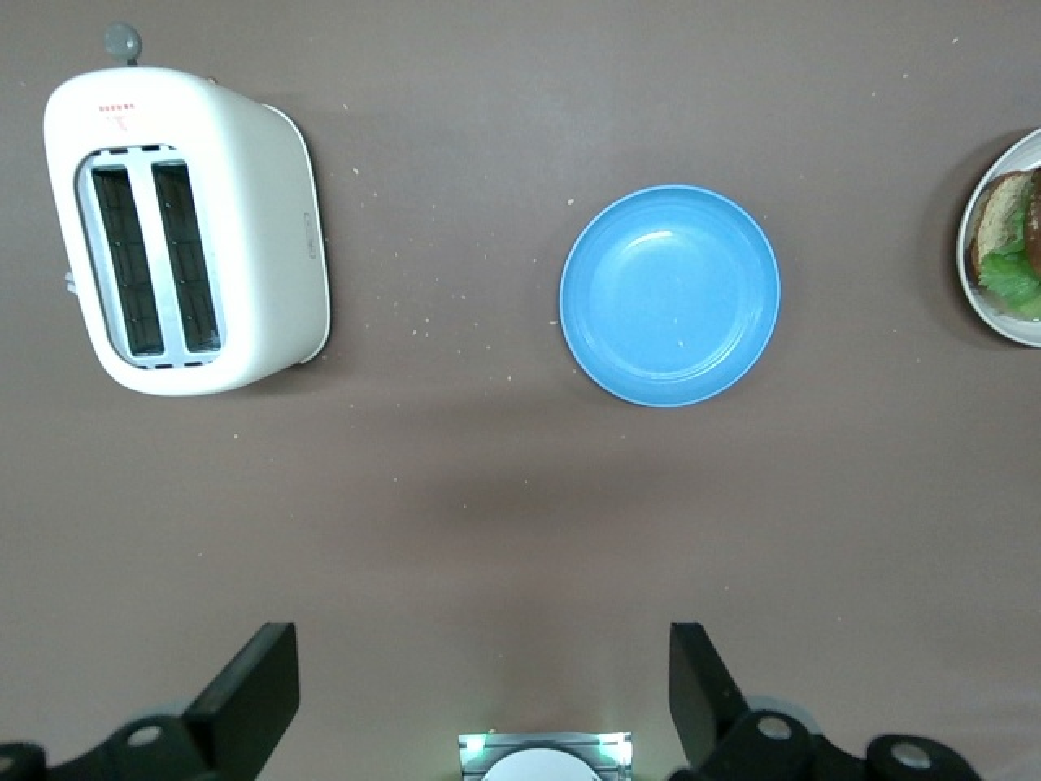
Q1. From where this photo was taken, how far away is the beige plate located at (989, 321)? Round it.
A1. 56 centimetres

Q2. The blue plate located at (669, 295) width? Round it.
A2. 20 centimetres

Q3. Is the white toaster farther from the camera than the sandwich, or is it the other way around?
A3. the sandwich

